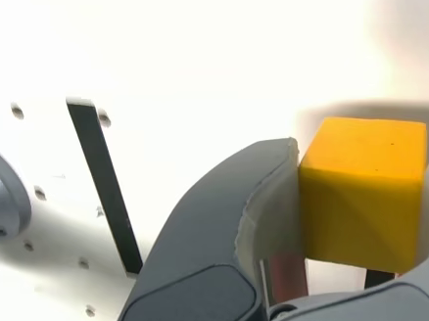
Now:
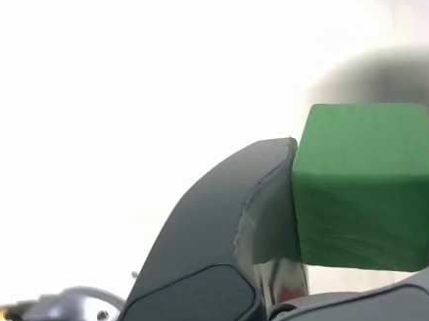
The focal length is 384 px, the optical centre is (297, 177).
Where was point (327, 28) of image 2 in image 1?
out of view
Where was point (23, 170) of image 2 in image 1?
out of view
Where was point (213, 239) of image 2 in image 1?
on the gripper
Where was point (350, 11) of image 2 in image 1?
out of view
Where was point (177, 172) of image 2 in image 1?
out of view
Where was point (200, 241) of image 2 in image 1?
on the gripper
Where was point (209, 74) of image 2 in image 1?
out of view
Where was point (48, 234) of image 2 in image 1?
out of view
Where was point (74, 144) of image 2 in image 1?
out of view
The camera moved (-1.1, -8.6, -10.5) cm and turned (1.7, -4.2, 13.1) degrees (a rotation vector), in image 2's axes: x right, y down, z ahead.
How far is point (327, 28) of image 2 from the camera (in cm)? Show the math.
Match in image 1: out of view, so can't triangulate
Depth by eye ≈ 21.3 cm
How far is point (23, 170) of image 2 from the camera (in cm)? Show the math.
Match in image 1: out of view, so can't triangulate
Depth by eye ≈ 31.1 cm
